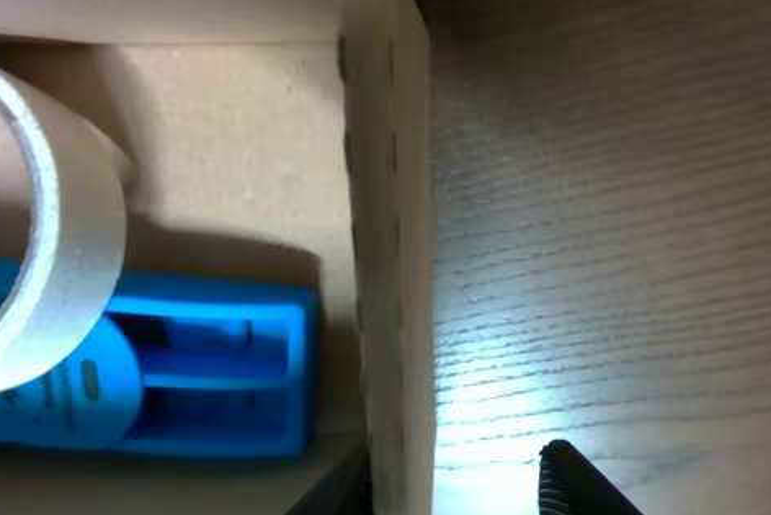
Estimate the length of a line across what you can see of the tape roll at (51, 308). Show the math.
Real size ≈ 7.3 cm
Opposite edges: (35, 89), (35, 378)
Apparent size = 378 − 89 = 289 px
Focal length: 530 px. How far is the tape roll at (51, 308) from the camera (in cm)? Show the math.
Depth = focal length × real size ÷ apparent size = 530 × 7.3 ÷ 289 = 13.4 cm
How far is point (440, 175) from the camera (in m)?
0.16
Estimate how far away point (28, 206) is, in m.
0.16
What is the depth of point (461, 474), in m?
0.20
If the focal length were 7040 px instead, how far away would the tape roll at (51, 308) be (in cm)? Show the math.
Depth = focal length × real size ÷ apparent size = 7040 × 7.3 ÷ 289 = 177.8 cm
